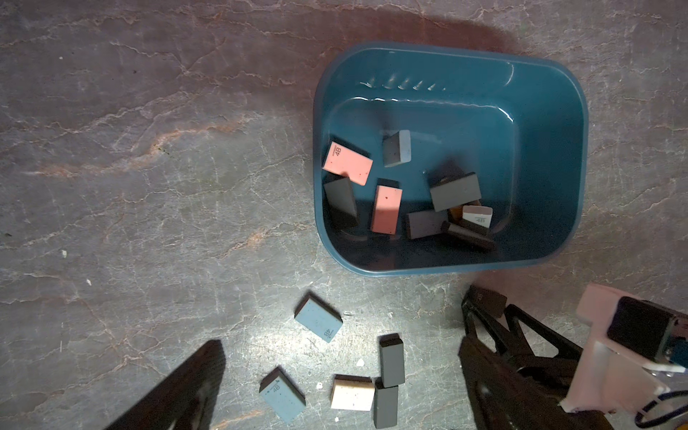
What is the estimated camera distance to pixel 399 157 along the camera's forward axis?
0.207 metres

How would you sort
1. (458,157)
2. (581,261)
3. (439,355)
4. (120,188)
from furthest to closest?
(581,261), (439,355), (458,157), (120,188)

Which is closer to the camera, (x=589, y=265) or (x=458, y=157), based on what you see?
(x=458, y=157)

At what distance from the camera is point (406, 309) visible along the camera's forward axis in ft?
0.887

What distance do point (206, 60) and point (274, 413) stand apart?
0.328 meters

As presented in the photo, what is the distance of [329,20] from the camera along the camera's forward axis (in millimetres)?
230

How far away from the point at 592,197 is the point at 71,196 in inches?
21.92

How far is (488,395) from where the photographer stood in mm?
79

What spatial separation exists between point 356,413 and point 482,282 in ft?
0.661

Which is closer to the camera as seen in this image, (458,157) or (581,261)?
(458,157)

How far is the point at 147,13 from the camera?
0.203m

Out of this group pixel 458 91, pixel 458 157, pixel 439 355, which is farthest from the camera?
pixel 439 355

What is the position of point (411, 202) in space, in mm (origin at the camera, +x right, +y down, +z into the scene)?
(75, -11, 257)

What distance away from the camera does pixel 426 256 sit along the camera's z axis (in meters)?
0.217

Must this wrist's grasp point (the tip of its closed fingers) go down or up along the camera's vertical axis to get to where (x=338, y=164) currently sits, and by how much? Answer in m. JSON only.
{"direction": "up", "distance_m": 0.094}

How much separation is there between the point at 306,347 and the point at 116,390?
17.4 centimetres

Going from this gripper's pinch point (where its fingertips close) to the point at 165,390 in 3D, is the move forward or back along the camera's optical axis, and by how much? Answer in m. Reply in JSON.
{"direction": "back", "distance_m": 0.026}

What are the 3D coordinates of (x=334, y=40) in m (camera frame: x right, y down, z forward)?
(-0.006, -0.156, 0.233)

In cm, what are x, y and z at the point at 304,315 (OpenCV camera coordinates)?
(-3.6, 9.5, 23.9)

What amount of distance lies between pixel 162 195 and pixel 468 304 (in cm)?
32.8

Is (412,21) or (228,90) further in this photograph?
(412,21)

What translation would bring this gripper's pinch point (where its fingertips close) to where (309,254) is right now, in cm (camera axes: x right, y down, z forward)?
(-3.2, -1.2, 15.0)

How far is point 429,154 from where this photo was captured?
25.6 centimetres

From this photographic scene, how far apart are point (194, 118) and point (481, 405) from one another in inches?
10.41

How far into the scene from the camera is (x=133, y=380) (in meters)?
0.223

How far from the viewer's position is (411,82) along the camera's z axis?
0.730ft

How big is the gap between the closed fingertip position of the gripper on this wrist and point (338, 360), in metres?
0.191
